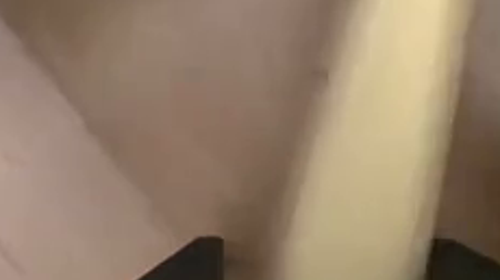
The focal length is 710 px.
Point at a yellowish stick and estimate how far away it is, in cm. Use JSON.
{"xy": [351, 252], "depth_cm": 9.8}
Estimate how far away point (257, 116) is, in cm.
10.1
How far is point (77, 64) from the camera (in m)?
0.102
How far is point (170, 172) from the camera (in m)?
0.103
